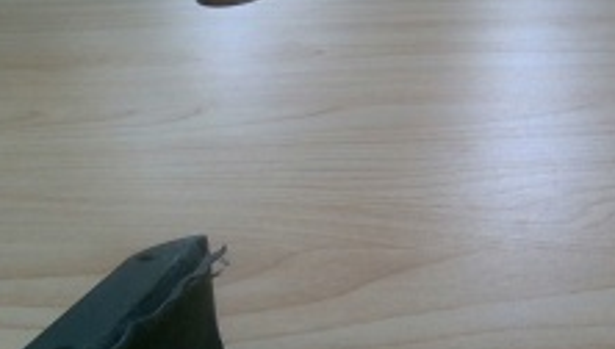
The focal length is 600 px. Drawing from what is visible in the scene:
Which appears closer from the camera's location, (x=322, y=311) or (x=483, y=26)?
(x=322, y=311)

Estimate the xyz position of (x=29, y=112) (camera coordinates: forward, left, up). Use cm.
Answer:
(32.2, 13.4, 2.9)

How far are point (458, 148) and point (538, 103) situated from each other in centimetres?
5.1

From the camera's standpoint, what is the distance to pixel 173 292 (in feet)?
0.28

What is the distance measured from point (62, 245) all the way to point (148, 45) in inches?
7.06

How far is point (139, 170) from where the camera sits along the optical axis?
0.856 ft

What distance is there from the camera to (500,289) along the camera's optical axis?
0.17 meters

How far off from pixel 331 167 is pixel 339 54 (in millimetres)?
110

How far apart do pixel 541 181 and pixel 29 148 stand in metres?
0.22

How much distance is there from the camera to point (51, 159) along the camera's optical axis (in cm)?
27.9

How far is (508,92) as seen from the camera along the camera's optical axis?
27.1 centimetres

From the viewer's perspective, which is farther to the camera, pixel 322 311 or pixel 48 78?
pixel 48 78

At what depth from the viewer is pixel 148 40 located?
0.38 meters

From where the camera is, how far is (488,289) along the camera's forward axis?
0.569ft

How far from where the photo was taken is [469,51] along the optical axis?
1.025 ft

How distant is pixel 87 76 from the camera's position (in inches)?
13.80

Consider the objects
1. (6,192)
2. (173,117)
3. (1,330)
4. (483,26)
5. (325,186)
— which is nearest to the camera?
(1,330)

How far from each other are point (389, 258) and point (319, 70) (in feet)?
0.49

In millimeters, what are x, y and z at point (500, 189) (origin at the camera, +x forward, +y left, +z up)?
(213, -70, -5)

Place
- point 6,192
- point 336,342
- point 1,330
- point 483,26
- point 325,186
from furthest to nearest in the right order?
point 483,26, point 6,192, point 325,186, point 1,330, point 336,342

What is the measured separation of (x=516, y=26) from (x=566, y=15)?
34 millimetres

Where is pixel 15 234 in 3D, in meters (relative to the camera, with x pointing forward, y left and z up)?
(0.236, 0.105, -0.023)

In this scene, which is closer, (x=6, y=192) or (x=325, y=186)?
(x=325, y=186)
